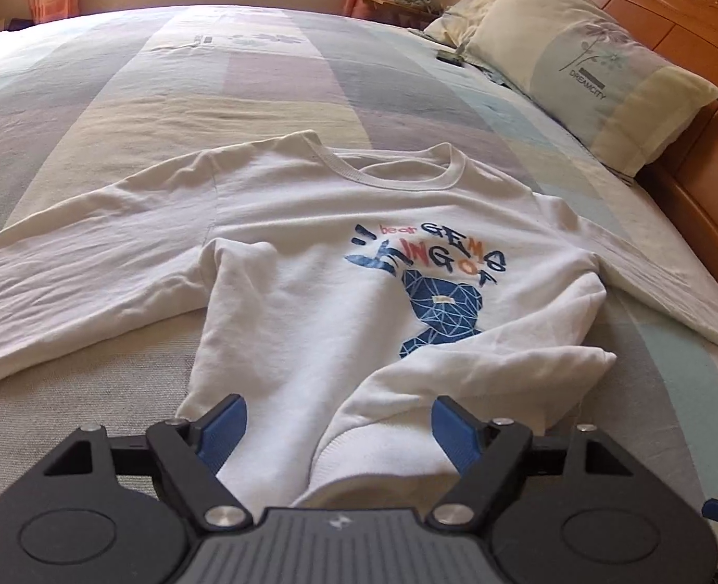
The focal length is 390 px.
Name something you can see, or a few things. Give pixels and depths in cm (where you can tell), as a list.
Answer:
- bed (187, 79): 44.6 cm
- headboard (708, 37)

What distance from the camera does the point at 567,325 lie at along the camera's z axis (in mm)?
257

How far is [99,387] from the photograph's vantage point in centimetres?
17.2

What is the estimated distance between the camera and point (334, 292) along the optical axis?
10.14 inches

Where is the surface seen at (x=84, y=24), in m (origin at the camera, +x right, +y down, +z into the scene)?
(-0.793, -0.814, 0.719)

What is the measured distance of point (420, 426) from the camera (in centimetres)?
18.1

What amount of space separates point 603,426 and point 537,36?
0.92m

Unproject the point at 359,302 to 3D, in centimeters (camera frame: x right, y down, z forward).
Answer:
(0.0, 0.7, 25.5)

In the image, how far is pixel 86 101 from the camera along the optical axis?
14.35 inches

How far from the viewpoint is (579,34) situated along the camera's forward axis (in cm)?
64.7

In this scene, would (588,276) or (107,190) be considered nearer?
(107,190)

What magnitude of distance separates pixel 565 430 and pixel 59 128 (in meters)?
0.56

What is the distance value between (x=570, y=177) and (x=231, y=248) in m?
0.56

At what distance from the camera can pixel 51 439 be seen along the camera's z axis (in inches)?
5.62

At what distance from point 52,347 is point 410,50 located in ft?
3.46

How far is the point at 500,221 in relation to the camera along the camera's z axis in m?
0.37

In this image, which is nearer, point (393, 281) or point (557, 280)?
point (393, 281)

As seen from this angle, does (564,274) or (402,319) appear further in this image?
(564,274)
